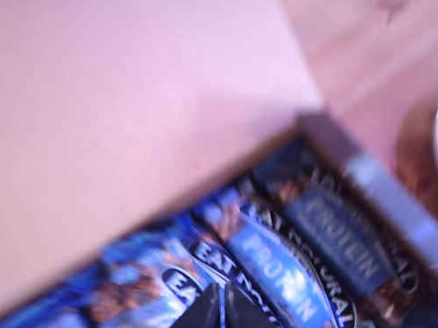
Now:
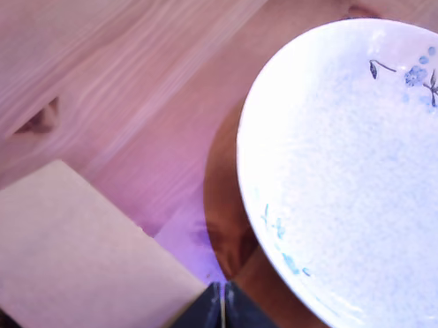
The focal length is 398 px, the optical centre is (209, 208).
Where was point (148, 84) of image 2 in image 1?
[364, 73]
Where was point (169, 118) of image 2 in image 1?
[376, 97]
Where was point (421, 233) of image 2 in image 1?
out of view
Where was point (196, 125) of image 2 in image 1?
[394, 105]
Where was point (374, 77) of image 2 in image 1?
out of view
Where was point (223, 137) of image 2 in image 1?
[411, 115]
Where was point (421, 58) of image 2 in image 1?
out of view
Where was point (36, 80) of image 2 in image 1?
hidden
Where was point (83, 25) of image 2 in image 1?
[326, 29]
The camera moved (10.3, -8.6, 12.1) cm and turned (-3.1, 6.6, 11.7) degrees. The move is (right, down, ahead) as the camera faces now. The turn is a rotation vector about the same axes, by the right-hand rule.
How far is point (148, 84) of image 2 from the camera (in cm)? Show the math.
Same point in image 1: (364, 73)
Lens distortion: small
With the camera's turn undone = (364, 73) rotated by (3.1, -6.6, -11.7) degrees = (284, 30)
Parallax in x = 284 − 148 = 136 px
Pixels from centre = 284 − 209 = 75 px
Depth = (focal length × move right − pixels from centre × move ahead) / parallax = (398 × 10.3 − 75 × 12.1) / 136 = (4099.4 − 907.5) / 136 = 3191.9 / 136 = 23.5 cm
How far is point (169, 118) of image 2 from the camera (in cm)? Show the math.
Same point in image 1: (376, 97)
Lens distortion: small
With the camera's turn undone = (376, 97) rotated by (3.1, -6.6, -11.7) degrees = (300, 52)
Parallax in x = 300 − 169 = 131 px
Pixels from centre = 300 − 209 = 91 px
Depth = (focal length × move right − pixels from centre × move ahead) / parallax = (398 × 10.3 − 91 × 12.1) / 131 = (4099.4 − 1101.1) / 131 = 2998.3 / 131 = 22.9 cm
